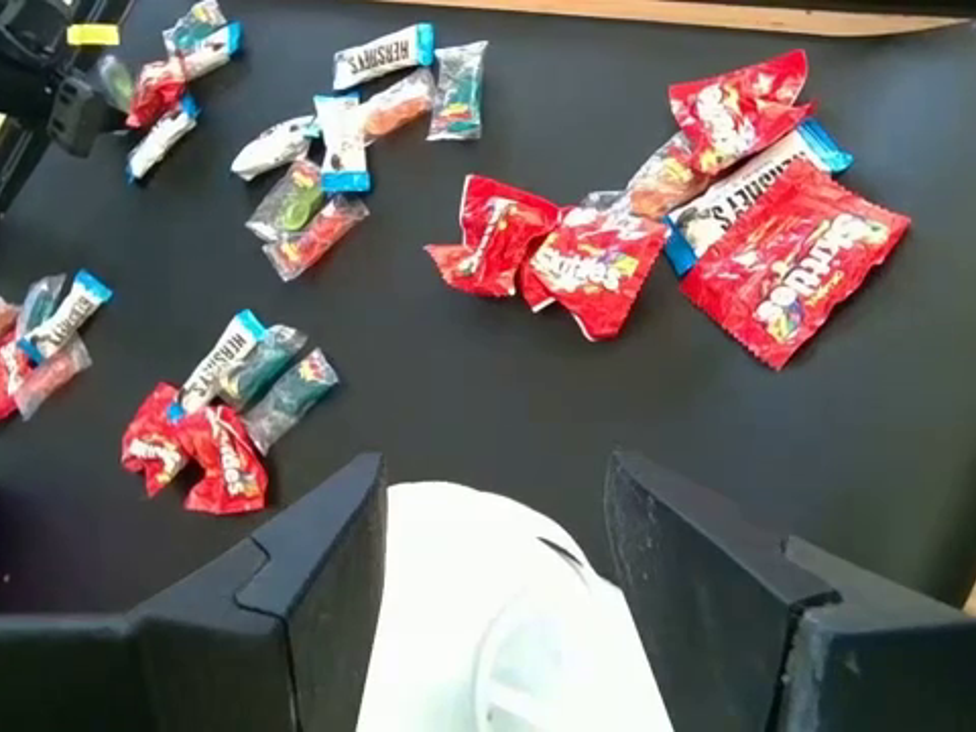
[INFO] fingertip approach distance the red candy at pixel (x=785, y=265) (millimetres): 205
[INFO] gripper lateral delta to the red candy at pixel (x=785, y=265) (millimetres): 148 right
